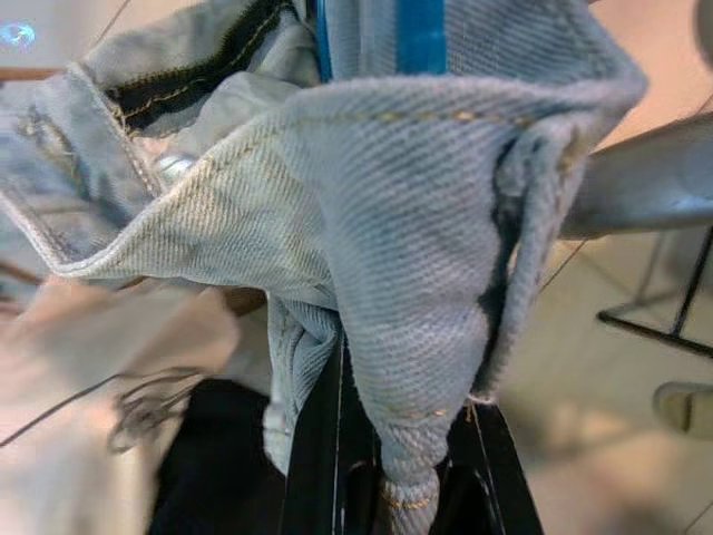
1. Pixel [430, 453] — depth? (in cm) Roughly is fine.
Roughly 6 cm
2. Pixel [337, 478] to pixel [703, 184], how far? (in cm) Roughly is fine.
Roughly 40 cm
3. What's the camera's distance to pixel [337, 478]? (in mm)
Roughly 60 mm
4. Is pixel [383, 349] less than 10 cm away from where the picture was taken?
Yes
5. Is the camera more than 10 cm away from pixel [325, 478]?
No
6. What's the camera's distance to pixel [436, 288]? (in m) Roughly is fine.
Roughly 0.06 m
